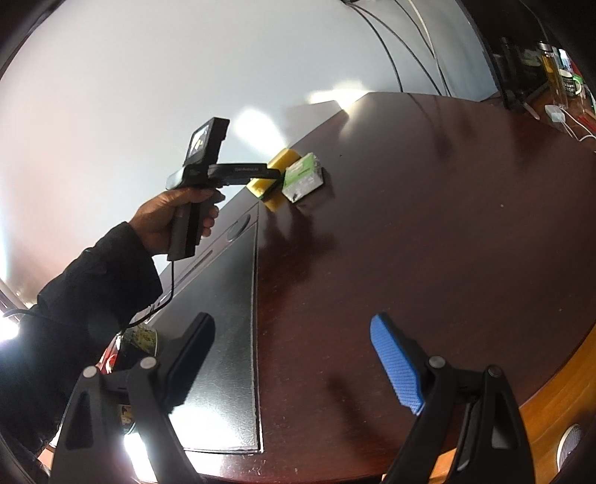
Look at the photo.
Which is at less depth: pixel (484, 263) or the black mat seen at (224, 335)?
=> pixel (484, 263)
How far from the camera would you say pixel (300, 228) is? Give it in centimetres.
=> about 22.8 cm
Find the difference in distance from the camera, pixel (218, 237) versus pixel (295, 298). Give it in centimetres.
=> about 25.0 cm
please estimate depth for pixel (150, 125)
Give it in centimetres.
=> about 49.2 cm
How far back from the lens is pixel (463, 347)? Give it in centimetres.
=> about 7.1 cm
